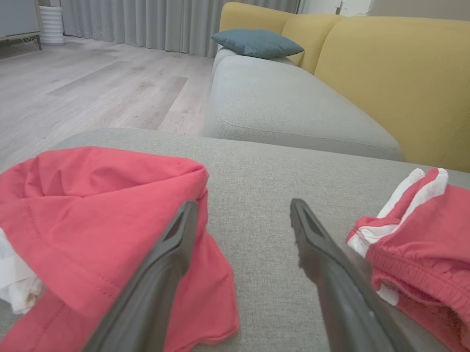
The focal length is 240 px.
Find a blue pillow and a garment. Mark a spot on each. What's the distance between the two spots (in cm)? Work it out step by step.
Blue pillow: at (256, 43), depth ≈ 147.5 cm
Garment: at (452, 252), depth ≈ 17.0 cm
Offset in the image plane ≈ 94.6 cm
Depth offset = 147.5 - 17.0 = 130.5 cm
Total distance = sqrt(offset in the image plane^2 + depth offset^2) = sqrt(94.6^2 + 130.5^2) = 161.2 cm
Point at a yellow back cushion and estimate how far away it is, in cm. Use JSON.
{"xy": [450, 79], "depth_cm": 59.0}
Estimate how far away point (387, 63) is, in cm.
83.2
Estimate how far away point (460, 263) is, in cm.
17.1
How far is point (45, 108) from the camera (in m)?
1.214
